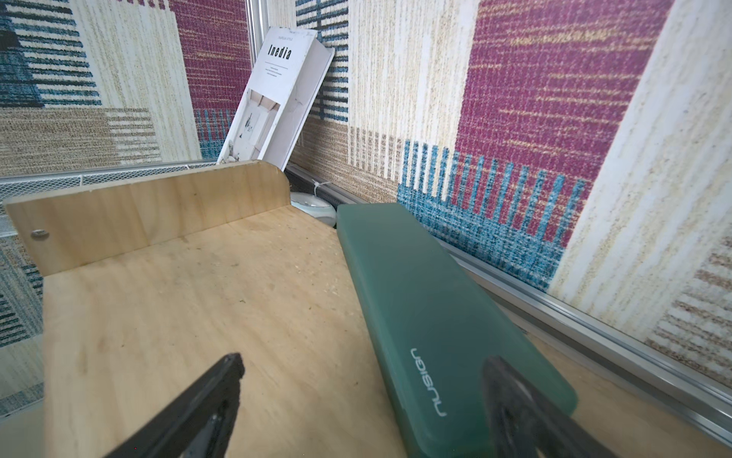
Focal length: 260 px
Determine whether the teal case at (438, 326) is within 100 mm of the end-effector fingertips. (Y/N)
Y
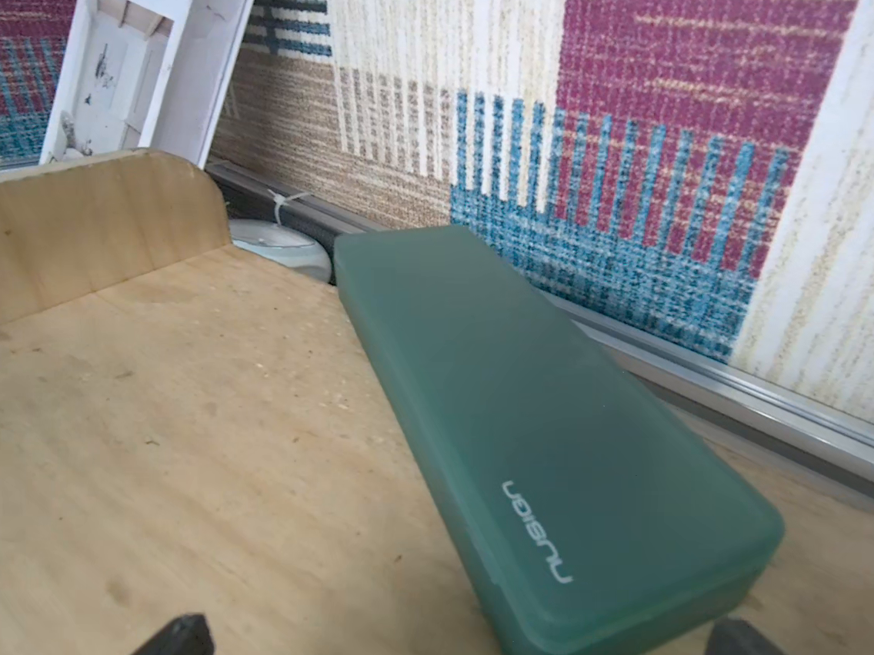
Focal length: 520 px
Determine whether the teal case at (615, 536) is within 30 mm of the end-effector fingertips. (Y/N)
N
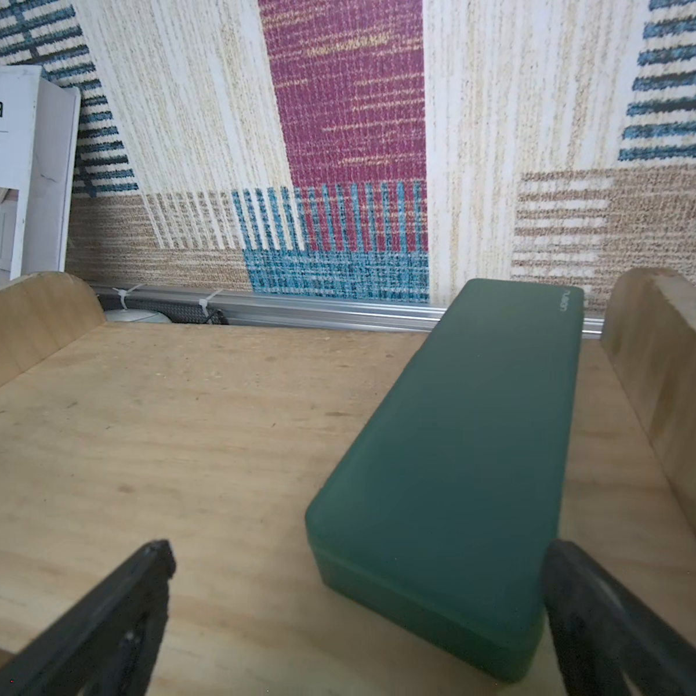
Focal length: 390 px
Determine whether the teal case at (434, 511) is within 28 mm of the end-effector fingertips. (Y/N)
N
